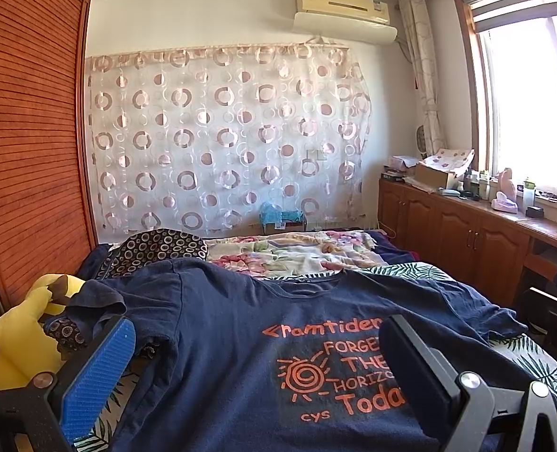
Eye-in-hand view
The distance from the camera to the slatted wooden wardrobe located at column 17, row 166 comes out to 0.59 m.
The camera sees the floral blanket located at column 292, row 251 at a depth of 1.39 m.
The actual distance between pixel column 402, row 247 and the slatted wooden wardrobe located at column 17, row 166 is close to 2.32 m.
Of the yellow plush toy located at column 22, row 346 and the air conditioner located at column 344, row 15, nearest the camera position is the yellow plush toy.
Of pixel column 420, row 48 and pixel column 69, row 151, the one farther from the camera is pixel column 420, row 48.
